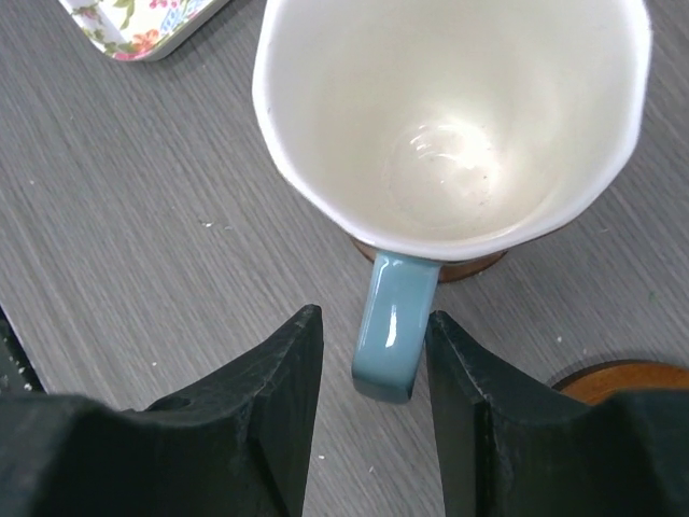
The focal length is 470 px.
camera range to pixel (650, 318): 7.4 in
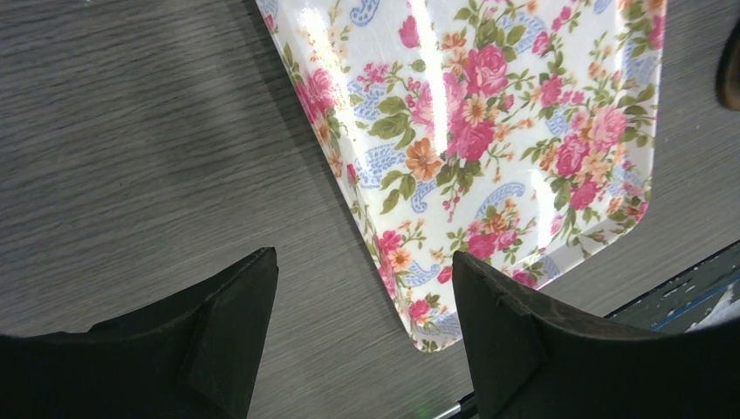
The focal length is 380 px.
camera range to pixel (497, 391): 3.8 in
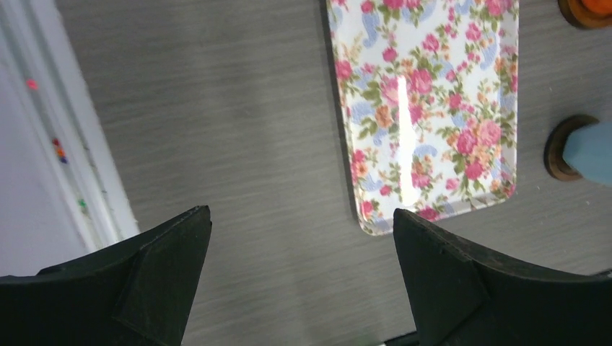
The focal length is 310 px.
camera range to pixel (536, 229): 17.5 in
